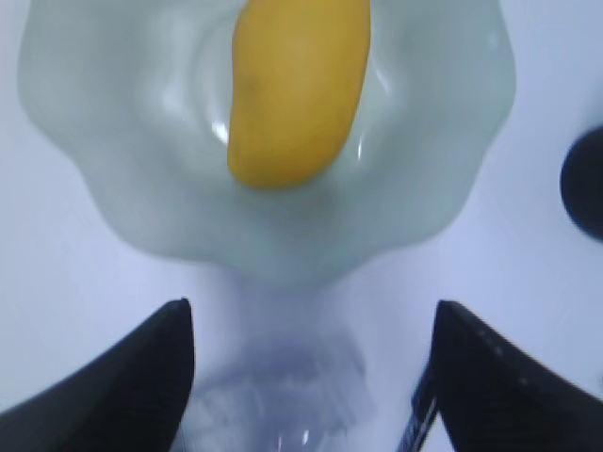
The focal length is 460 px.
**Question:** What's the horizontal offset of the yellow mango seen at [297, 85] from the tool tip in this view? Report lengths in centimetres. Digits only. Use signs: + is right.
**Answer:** -0.5

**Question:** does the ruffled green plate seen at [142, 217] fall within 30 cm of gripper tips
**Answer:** yes

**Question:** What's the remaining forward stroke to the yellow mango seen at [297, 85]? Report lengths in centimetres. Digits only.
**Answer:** 9.1

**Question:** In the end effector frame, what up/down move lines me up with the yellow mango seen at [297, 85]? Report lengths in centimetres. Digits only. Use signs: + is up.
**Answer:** +5.2

